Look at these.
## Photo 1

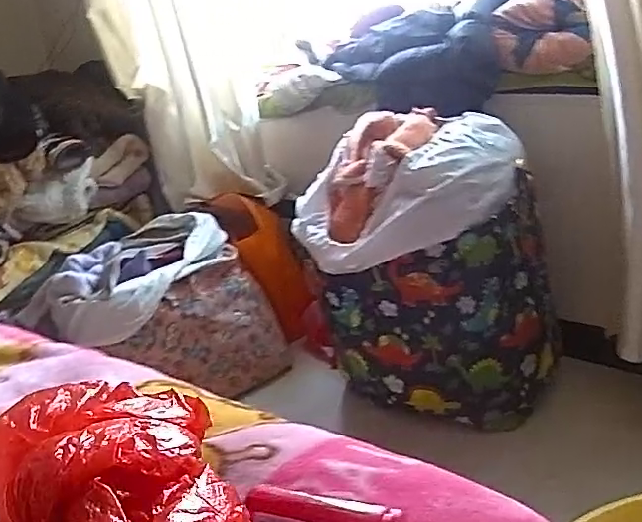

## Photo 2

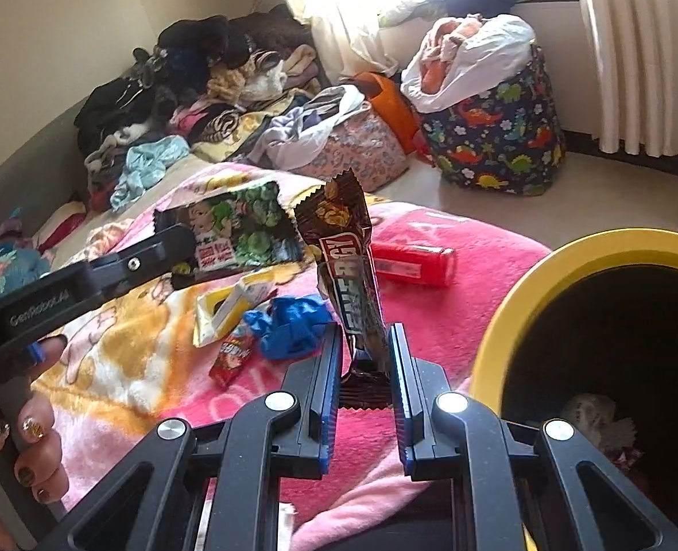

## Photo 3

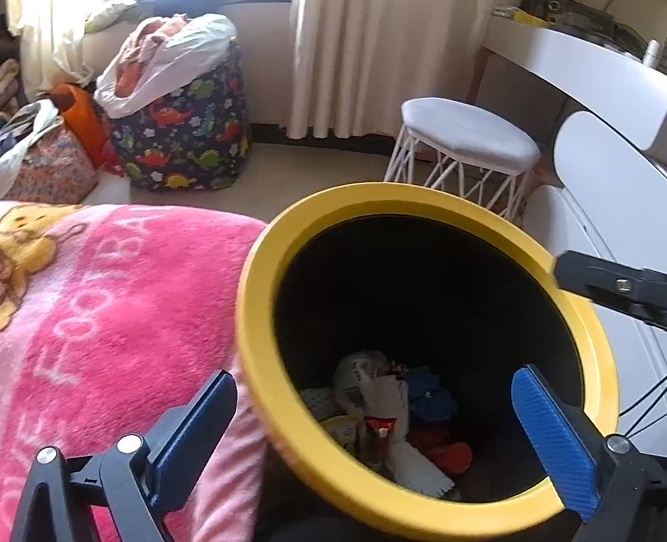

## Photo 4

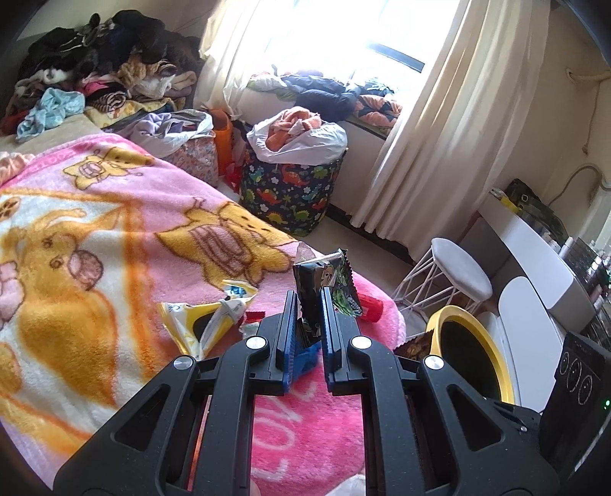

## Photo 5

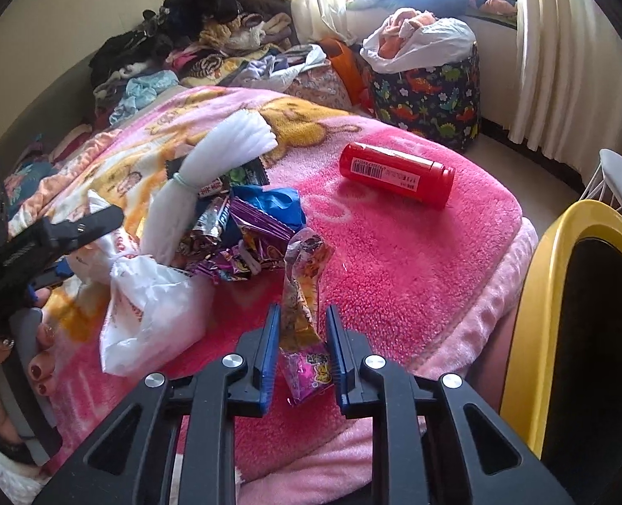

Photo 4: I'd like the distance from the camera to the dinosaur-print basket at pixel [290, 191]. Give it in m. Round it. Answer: 1.1 m
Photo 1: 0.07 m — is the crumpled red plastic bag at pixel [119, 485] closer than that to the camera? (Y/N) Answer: N
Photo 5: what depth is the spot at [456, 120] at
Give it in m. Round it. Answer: 0.8 m
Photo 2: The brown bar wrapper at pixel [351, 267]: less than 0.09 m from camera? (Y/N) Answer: N
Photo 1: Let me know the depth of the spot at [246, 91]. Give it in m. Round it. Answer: 1.8 m
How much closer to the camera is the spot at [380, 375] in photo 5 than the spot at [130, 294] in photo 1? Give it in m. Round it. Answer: 1.3 m
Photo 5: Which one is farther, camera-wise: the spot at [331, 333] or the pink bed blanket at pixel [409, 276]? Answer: the pink bed blanket at pixel [409, 276]
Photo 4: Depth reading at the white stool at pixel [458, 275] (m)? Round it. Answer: 0.7 m
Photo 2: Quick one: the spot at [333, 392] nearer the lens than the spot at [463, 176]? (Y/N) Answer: Y
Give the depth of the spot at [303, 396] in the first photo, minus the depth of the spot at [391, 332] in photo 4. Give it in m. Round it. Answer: 1.2 m
